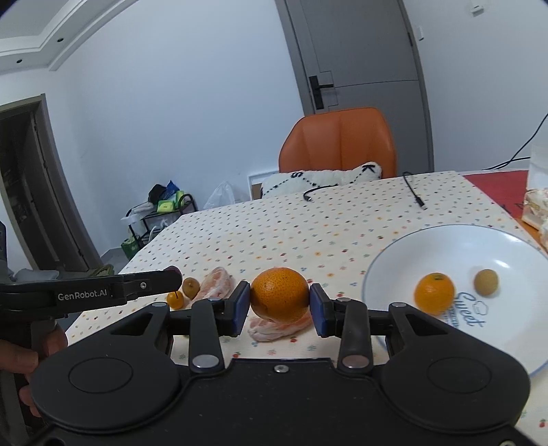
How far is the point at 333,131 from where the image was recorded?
3.136 feet

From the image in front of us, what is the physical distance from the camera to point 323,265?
0.32m

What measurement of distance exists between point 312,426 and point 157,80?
2.20 metres

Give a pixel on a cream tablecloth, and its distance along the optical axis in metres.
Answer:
(274, 223), 0.477 metres

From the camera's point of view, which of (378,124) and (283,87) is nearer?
(378,124)

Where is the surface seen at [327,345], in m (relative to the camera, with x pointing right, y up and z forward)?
(0.041, -0.107, 0.210)

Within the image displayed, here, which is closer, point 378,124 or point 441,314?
point 441,314

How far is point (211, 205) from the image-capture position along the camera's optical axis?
171.8 centimetres

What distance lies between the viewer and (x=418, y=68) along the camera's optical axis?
1330 millimetres

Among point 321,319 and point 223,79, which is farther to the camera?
point 223,79

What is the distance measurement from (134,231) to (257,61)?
68.99 inches

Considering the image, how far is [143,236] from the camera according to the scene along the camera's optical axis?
2079 millimetres

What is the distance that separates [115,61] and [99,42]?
368 millimetres

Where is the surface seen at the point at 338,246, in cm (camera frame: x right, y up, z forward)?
(8.1, -2.8, 35.4)

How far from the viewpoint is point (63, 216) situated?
210.1cm

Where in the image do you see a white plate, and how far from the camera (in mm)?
(445, 240), 250 mm

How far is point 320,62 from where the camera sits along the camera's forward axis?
1441 millimetres

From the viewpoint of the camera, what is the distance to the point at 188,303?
1.013 ft

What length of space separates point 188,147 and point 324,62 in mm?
1184
